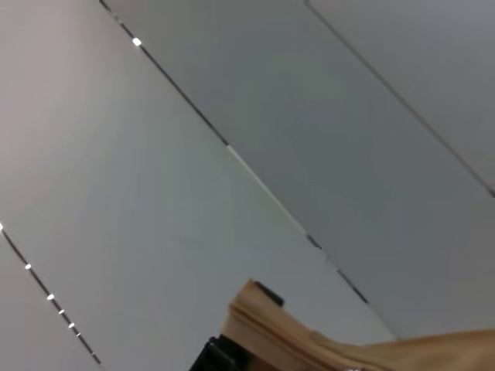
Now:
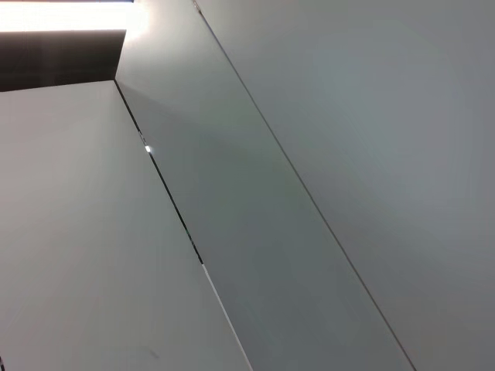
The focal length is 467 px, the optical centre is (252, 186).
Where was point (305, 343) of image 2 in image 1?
[353, 191]
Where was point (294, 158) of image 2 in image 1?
out of view
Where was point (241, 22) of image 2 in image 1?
out of view
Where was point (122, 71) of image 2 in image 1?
out of view
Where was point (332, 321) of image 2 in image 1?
[377, 159]
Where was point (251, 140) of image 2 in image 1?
out of view
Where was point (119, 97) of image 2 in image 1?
out of view
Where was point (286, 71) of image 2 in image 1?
out of view
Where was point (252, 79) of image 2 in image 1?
out of view
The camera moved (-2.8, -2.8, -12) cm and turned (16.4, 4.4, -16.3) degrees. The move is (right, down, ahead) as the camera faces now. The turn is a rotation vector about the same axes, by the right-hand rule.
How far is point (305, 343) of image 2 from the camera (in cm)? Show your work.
Match in image 1: (353, 191)
Lens distortion: small
Corrected for the turn = (353, 191) rotated by (-16.4, -4.4, 16.3) degrees = (295, 351)
Disparity in x = 295 - 305 = -10 px
Pixels from centre = 295 - 252 = 43 px
Depth = (focal length * move right - pixels from centre * move ahead) / disparity = (467 * (-2.8) - 43 * (-12)) / (-10) = (-1307.6 - (-516)) / (-10) = -791.6 / (-10) = 79.2 cm
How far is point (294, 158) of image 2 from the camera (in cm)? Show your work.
Match in image 1: out of view, so can't triangulate
Estimated depth ~ 73.9 cm
